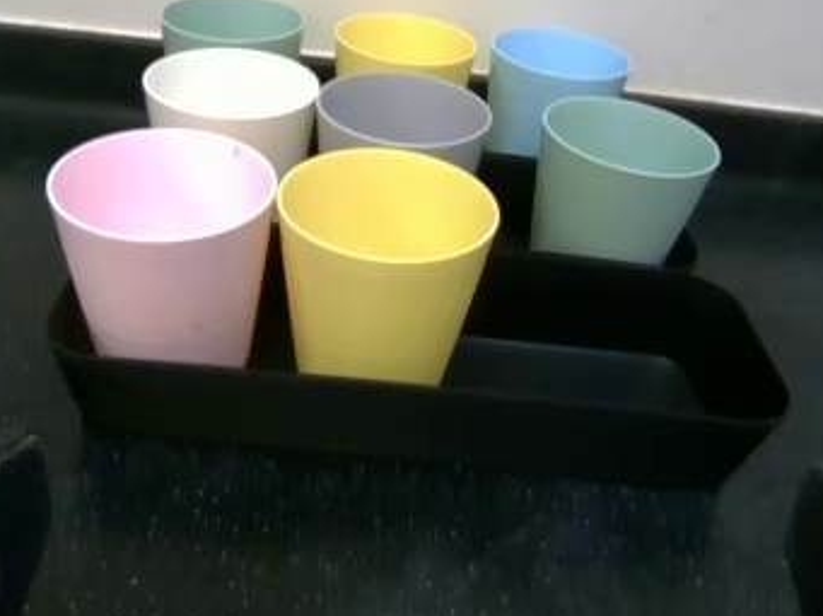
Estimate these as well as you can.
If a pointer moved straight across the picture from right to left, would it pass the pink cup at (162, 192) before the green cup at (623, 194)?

no

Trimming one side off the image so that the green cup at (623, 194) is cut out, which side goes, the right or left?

right

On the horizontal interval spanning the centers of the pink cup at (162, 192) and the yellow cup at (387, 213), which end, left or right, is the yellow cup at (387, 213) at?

right

